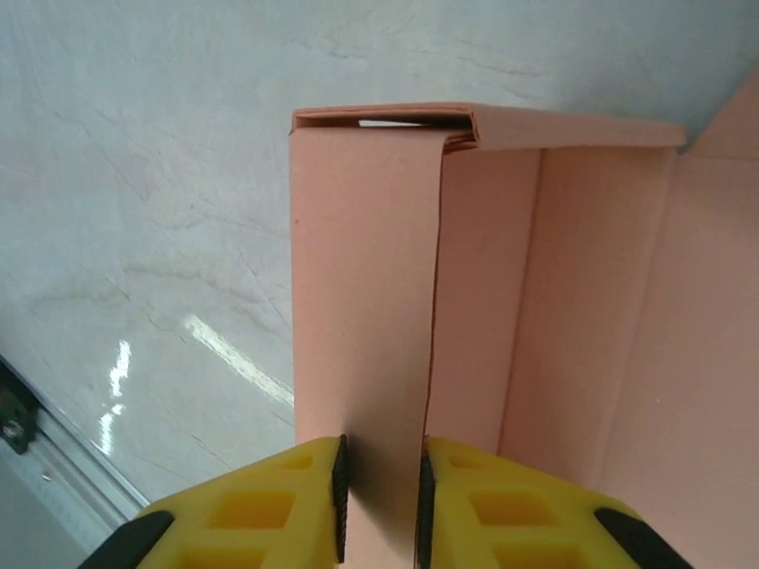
Measure the sideways offset of the paper box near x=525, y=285 from the jaws. [cm] Right 5.3 cm.
